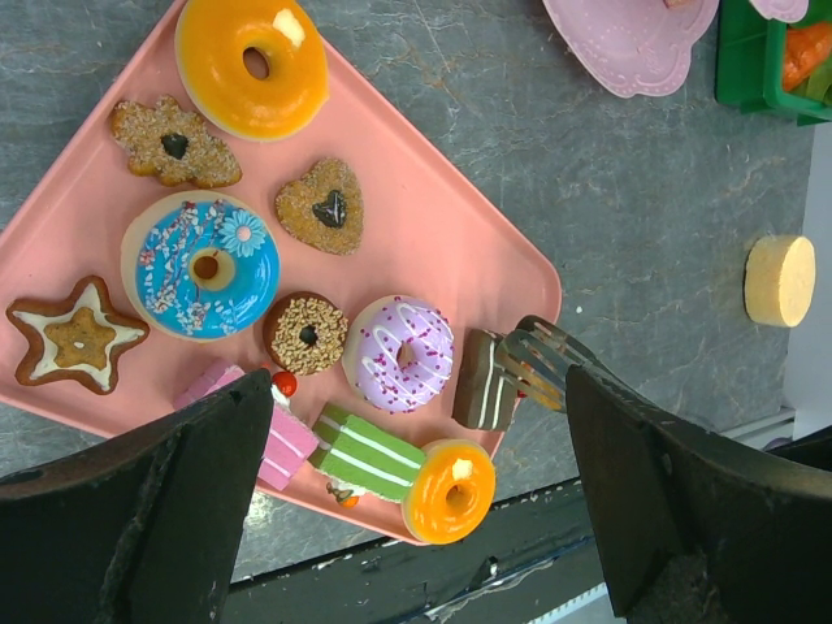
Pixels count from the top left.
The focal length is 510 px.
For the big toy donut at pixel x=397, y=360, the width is 2.6 inches.
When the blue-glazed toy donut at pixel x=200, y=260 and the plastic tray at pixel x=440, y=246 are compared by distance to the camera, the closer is the blue-glazed toy donut.
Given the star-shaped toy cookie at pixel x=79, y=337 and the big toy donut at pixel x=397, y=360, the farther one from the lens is the big toy donut.
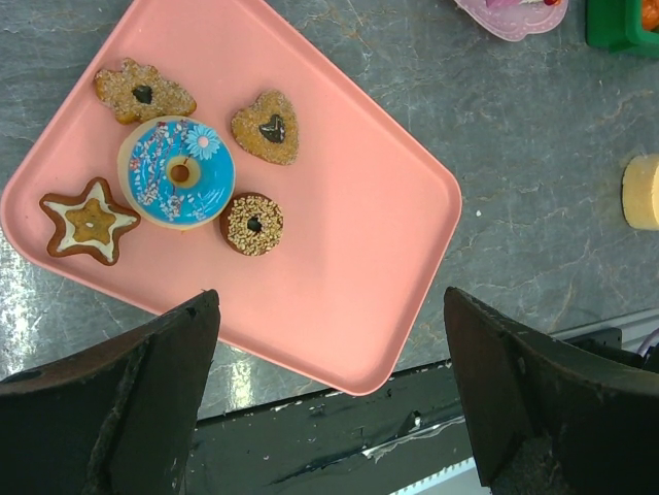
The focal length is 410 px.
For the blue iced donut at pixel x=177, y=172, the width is 2.6 inches.
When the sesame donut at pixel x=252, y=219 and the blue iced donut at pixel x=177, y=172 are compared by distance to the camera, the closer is the blue iced donut.
